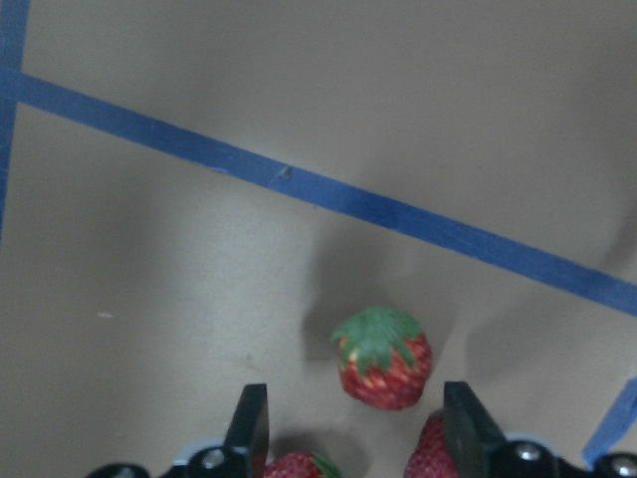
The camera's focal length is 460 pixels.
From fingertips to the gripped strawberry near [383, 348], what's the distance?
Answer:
3 centimetres
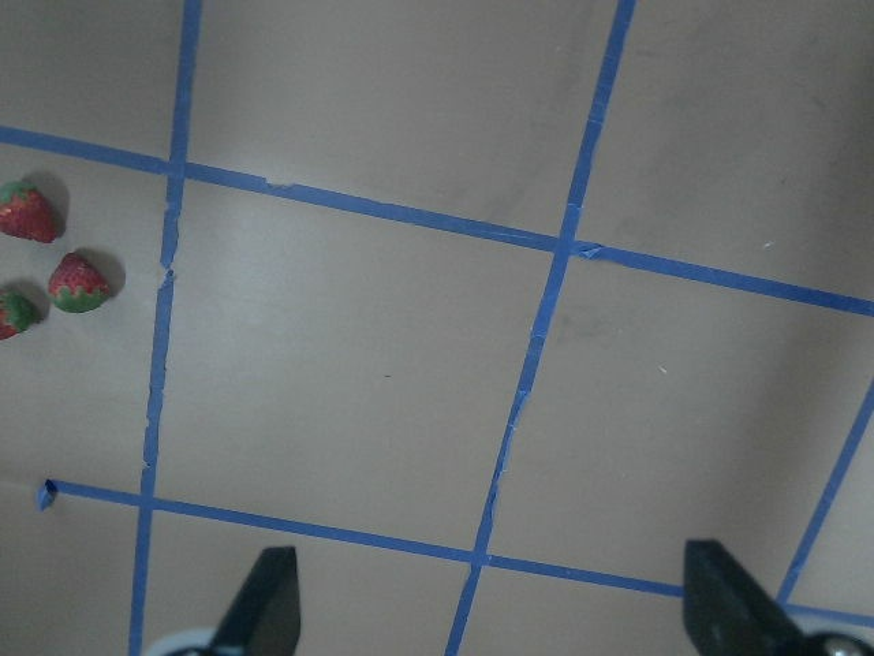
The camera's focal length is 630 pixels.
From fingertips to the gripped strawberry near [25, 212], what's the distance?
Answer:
35 centimetres
